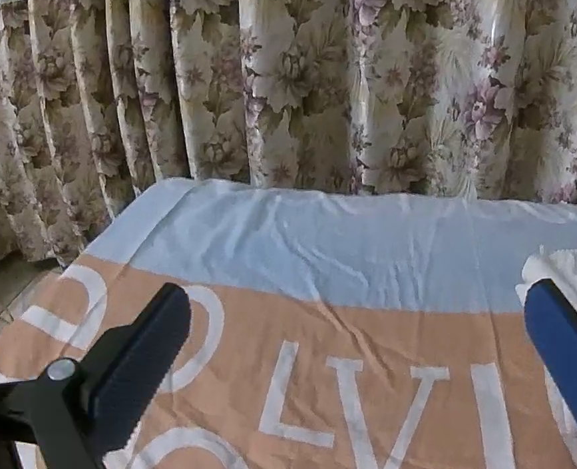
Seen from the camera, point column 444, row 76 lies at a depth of 27.8 inches.
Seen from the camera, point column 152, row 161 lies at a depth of 35.4 inches.
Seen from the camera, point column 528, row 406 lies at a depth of 11.6 inches.
